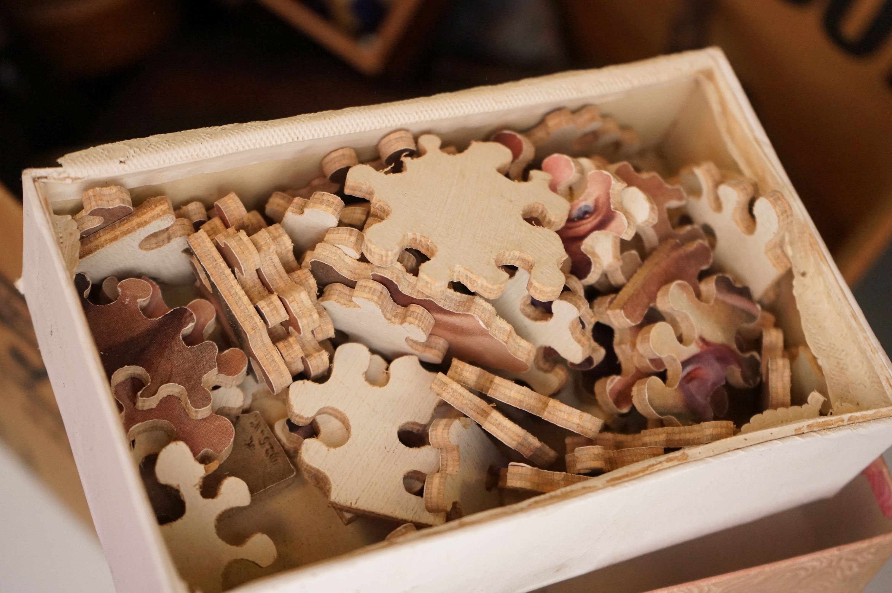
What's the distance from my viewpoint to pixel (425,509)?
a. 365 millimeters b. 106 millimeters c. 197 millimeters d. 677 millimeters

c.

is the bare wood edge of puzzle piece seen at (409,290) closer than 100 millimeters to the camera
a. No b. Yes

a.

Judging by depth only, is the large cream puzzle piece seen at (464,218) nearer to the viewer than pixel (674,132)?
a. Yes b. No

a.

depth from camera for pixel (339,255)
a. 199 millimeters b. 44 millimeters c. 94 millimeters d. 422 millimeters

a.

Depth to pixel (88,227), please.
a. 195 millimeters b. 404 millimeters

a.

